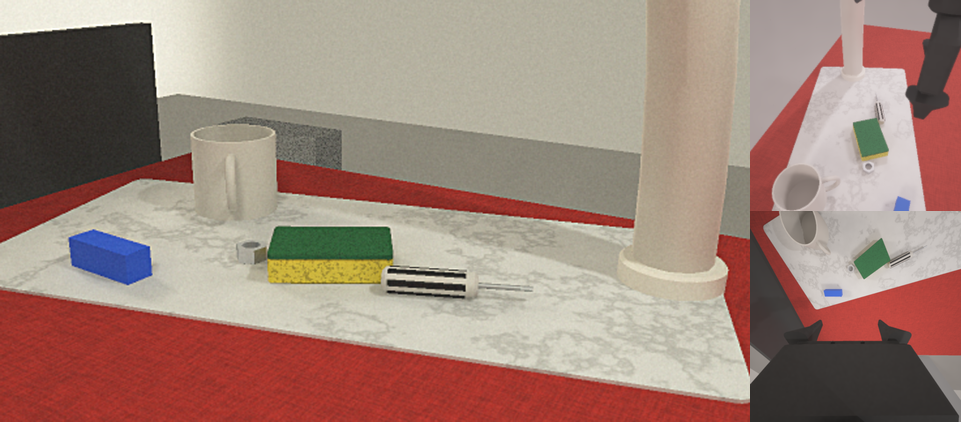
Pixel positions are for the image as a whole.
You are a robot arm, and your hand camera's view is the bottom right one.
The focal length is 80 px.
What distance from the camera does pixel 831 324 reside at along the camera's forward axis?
1.590 feet

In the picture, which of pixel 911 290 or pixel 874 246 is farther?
pixel 911 290

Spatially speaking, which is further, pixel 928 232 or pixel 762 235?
pixel 762 235

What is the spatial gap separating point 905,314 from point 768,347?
0.715 m

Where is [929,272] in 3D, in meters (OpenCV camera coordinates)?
(0.284, -0.170, 0.310)

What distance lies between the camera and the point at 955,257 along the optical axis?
281 millimetres

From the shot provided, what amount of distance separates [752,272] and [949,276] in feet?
2.693

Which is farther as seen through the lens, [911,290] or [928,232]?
[911,290]

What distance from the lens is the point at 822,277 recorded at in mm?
342

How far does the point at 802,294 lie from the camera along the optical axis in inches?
15.36

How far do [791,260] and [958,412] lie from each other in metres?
2.831

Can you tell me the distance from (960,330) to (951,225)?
0.515 metres

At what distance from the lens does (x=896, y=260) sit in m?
0.279

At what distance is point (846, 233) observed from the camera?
26.4cm

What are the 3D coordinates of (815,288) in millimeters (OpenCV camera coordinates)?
(-183, -128, 369)

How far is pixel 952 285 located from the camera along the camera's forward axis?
1.090ft

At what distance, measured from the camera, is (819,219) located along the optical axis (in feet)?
0.674
